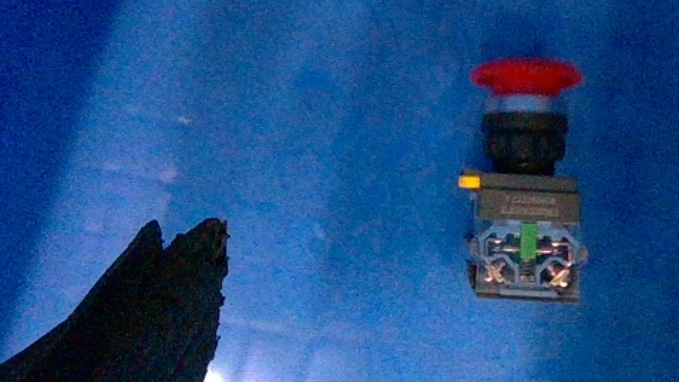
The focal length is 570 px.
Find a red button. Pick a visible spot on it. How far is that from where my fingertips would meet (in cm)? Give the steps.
Where the fingertips would meet: pixel (466, 240), depth ≈ 10.0 cm
Red button: pixel (511, 76), depth ≈ 22.0 cm
Forward = object depth - fingertip depth = 22.0 - 10.0 = 12.0 cm
Right of the fingertips ≈ 2.7 cm
Down from the fingertips ≈ -3.7 cm
Distance = sqrt(forward^2 + right^2 + down^2) = sqrt(12.0^2 + 2.7^2 + (-3.7)^2) = 12.8 cm
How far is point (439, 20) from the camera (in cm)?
26.1
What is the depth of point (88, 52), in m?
0.241
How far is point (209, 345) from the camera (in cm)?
9.5
